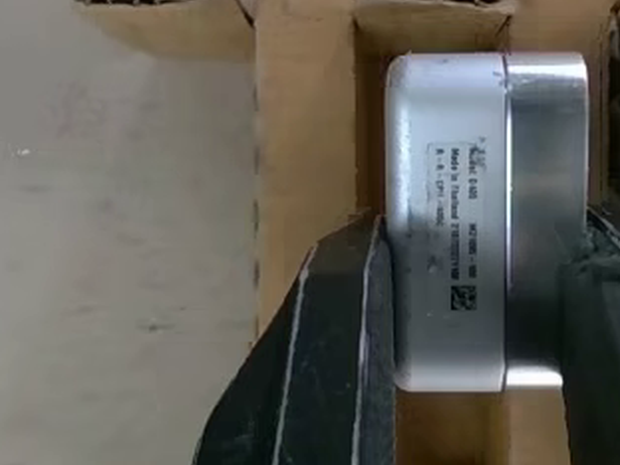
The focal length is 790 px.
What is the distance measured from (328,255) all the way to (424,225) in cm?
1.3

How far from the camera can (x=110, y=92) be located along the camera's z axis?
0.139m

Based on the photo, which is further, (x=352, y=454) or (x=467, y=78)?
(x=467, y=78)

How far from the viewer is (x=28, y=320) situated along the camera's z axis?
5.68 inches

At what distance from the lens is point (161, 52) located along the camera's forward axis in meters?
0.135

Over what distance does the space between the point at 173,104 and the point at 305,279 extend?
0.069m

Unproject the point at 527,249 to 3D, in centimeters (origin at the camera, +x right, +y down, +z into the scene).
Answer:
(2.5, 0.2, 8.8)

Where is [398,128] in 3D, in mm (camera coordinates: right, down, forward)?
(10, -12, 89)

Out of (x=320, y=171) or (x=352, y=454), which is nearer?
(x=352, y=454)

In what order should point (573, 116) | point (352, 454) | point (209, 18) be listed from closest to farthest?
1. point (352, 454)
2. point (573, 116)
3. point (209, 18)

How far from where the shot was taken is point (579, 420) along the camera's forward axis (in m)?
0.080

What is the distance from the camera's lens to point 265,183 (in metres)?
0.106

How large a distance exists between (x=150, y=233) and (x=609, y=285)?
8.8 centimetres

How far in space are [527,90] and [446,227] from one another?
0.018m

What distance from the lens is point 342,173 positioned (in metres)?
0.105

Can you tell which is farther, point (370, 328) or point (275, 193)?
point (275, 193)

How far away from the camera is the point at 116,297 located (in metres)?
0.143

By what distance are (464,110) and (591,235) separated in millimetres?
20

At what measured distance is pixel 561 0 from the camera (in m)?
0.101

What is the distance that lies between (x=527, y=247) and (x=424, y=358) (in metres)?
0.018

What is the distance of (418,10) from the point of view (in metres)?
0.104

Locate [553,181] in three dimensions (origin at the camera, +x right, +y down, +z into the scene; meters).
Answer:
(0.028, -0.006, 0.087)

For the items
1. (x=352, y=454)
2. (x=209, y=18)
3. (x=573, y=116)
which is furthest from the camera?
(x=209, y=18)
